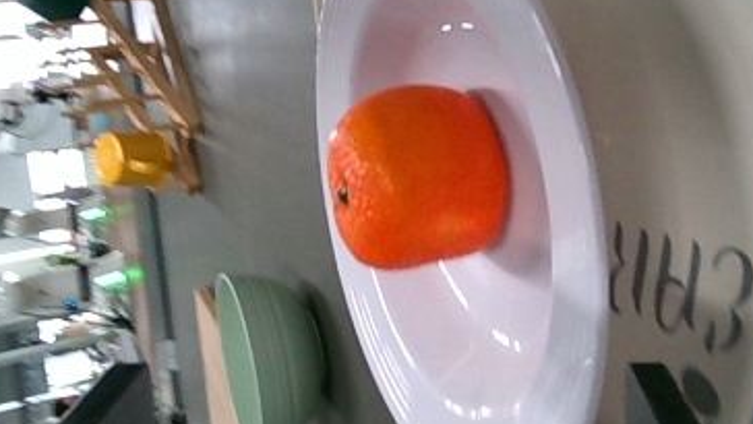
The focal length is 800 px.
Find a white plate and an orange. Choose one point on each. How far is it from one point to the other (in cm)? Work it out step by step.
White plate: at (483, 344), depth ≈ 33.2 cm
Orange: at (416, 162), depth ≈ 27.4 cm
Gap across the image ≈ 8.4 cm
Depth gap = 33.2 - 27.4 = 5.8 cm
Straight-line distance = √(gap across the image² + depth gap²) = √(8.4² + 5.8²) = 10.2 cm
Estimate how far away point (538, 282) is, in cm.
29.2
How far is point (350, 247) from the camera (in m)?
0.29
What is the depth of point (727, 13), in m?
0.20
